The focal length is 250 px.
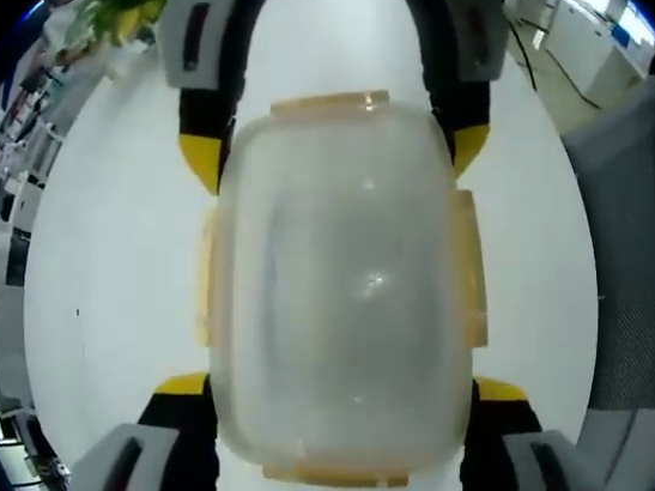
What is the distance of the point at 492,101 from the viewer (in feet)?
0.602

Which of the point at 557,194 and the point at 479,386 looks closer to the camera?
the point at 479,386

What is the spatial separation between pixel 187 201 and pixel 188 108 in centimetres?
15.1

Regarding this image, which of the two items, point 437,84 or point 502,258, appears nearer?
point 437,84

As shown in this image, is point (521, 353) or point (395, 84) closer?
point (521, 353)

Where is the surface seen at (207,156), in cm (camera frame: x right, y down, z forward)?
(-5.1, -3.8, 9.4)

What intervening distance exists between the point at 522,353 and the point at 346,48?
0.345 m

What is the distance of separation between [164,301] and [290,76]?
0.254 metres

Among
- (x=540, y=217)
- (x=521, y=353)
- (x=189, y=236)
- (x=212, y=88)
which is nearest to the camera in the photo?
(x=212, y=88)

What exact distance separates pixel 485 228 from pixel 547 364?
0.120 m

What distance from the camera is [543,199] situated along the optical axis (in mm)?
152

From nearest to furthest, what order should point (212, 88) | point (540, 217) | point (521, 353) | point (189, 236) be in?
point (212, 88)
point (521, 353)
point (540, 217)
point (189, 236)

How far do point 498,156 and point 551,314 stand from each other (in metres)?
0.135

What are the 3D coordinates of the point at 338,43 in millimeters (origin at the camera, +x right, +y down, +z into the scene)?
(8, -246, 236)

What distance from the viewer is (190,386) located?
7.8cm

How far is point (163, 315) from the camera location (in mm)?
181

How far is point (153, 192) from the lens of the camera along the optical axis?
21.9cm

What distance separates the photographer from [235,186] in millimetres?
111

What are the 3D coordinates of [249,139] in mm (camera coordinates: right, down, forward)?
(-39, -53, 115)

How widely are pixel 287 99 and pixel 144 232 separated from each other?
0.193m

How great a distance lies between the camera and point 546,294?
0.134m

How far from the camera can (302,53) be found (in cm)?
23.9

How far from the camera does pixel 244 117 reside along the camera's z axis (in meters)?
0.219
